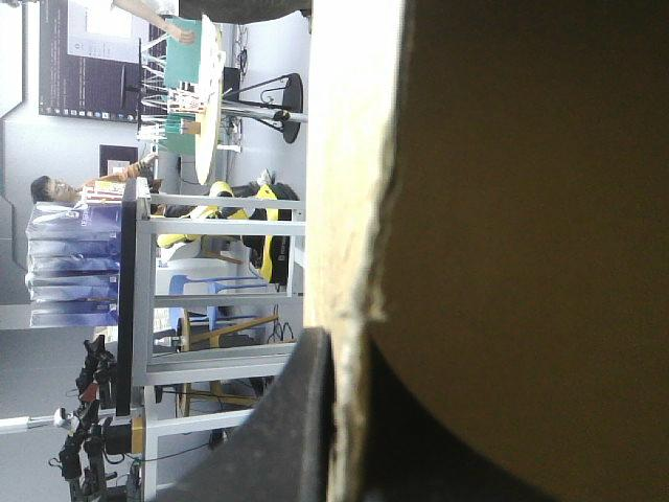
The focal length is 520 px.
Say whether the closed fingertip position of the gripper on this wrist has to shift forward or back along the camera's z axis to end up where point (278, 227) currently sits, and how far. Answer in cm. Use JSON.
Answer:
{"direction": "forward", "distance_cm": 173.2}

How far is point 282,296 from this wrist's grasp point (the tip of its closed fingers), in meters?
2.761

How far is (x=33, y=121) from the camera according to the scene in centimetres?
481.2

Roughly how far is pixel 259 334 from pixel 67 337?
2.113 metres

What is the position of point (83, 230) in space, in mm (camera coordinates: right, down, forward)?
(-1000, 22, 2108)

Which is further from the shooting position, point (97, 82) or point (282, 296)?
point (97, 82)

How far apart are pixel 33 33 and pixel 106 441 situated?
412.1cm

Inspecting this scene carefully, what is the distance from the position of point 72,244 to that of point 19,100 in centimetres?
343.4

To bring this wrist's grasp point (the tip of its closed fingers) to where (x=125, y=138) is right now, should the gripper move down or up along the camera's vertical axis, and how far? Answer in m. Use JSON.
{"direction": "up", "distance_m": 0.871}

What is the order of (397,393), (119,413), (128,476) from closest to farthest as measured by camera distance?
(397,393) → (119,413) → (128,476)

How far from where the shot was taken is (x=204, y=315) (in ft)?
11.744

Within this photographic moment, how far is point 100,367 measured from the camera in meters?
2.107

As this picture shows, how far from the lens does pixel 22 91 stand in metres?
4.773

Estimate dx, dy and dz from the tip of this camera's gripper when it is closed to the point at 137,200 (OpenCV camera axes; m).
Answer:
(-0.643, -0.115, 1.609)

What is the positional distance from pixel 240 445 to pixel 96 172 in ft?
17.835

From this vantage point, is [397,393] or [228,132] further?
[228,132]

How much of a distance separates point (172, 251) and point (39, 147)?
1780mm

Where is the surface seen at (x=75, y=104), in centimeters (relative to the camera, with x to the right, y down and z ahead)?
(-238.3, -113.7, 488.8)

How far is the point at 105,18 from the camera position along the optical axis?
191.77 inches

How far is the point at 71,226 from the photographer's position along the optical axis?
209.6 cm

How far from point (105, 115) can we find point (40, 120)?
557 mm

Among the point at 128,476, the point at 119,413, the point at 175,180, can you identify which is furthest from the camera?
the point at 175,180

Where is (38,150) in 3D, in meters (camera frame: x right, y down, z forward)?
(-2.712, -0.699, 4.851)

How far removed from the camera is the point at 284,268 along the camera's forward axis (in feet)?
10.518

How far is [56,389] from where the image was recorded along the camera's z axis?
3.967m

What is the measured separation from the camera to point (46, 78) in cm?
479.6
